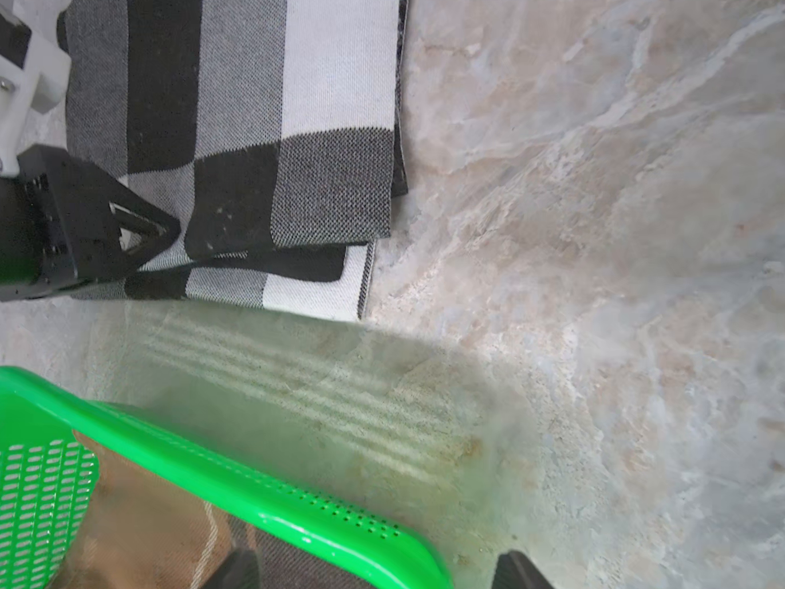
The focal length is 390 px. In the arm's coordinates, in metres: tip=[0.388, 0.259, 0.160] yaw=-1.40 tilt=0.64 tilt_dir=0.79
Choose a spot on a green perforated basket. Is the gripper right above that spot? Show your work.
Green perforated basket: at (22, 473)
Spot straight below the gripper: (480, 439)
Offset right in the image: about -0.335 m
Offset up in the image: about -0.040 m
Image right, in the arm's axes = (cos(yaw), sin(yaw)) = (cos(-1.40), sin(-1.40)) = (0.170, -0.985)
Image up, in the arm's axes = (-sin(yaw), cos(yaw)) = (0.985, 0.170)
Move = offset right * image right + offset up * image up = -0.335 * (0.170, -0.985) + (-0.040) * (0.985, 0.170) = (-0.096, 0.323) m
Target = tip + move = (0.388, 0.259) + (-0.096, 0.323) = (0.292, 0.582) m
Length of the move = sqrt((-0.096)^2 + 0.323^2) = 0.337 m
Lined up (within 0.02 m)? 0.337 >= 0.02, so no
